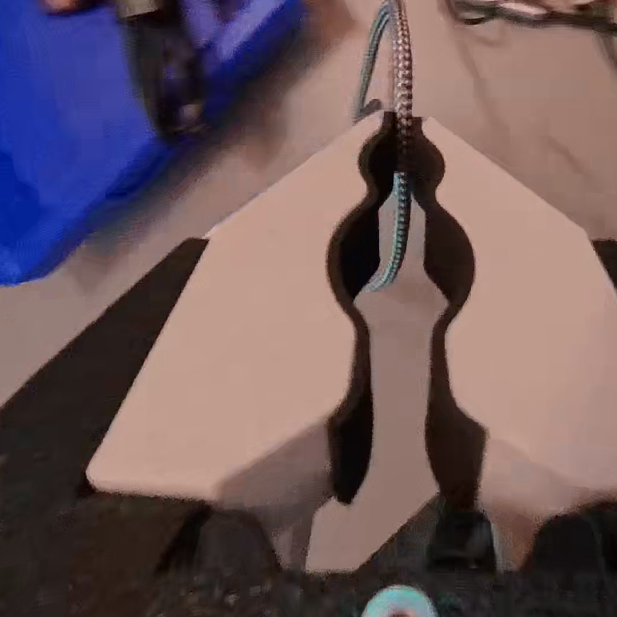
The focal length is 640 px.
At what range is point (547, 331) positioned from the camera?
0.08 meters

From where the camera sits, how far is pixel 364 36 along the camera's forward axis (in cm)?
31.5

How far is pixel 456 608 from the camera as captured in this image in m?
0.06

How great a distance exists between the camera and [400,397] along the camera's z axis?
13.88 inches

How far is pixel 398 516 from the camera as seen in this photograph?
367mm

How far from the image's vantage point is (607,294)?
0.273 feet

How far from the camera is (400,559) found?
40.0 centimetres

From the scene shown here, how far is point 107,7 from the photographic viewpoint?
0.36 metres

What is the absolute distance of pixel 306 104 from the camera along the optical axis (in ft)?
1.10
